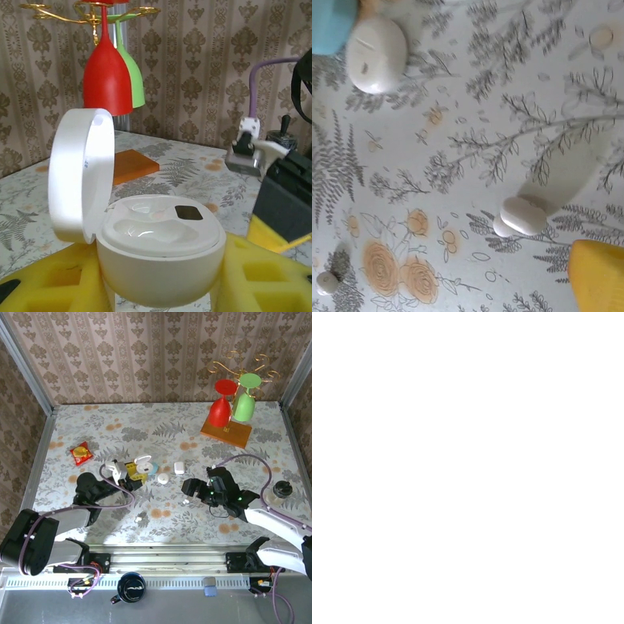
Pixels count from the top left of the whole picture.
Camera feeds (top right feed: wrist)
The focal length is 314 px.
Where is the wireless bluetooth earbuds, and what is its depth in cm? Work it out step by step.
Position in the image: (521, 216)
Endpoints: (495, 218), (545, 215)
Size in pixels = √((545 − 495)² + (218 − 215)²) = 50 px
True size ≈ 2.4 cm
Distance from the camera = focal length × true size / size in pixels = 314 × 2.4 / 50 = 15.1 cm
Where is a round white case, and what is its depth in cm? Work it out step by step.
Position in the image: (377, 54)
Endpoints: (364, 91), (388, 19)
Size in pixels = √((388 − 364)² + (91 − 19)²) = 76 px
True size ≈ 4.8 cm
Distance from the camera = focal length × true size / size in pixels = 314 × 4.8 / 76 = 19.8 cm
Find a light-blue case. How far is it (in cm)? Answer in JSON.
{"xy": [327, 15], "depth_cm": 21.8}
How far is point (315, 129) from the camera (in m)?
0.282
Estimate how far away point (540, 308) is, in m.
0.150
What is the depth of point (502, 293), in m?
0.164
